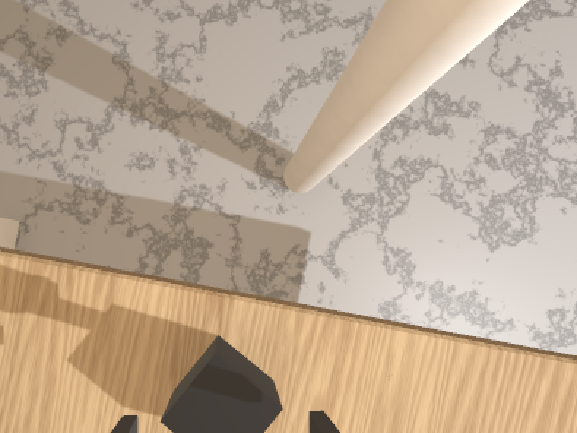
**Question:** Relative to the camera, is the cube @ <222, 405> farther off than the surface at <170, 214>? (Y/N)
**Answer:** N

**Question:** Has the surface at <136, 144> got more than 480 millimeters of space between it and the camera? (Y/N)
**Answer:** Y

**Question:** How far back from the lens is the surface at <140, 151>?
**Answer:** 943 millimeters

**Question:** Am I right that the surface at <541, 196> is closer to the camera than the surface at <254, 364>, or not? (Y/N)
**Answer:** N

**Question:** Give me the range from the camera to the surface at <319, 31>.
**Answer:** 1061 millimeters

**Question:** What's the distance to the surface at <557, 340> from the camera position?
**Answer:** 1070 millimeters

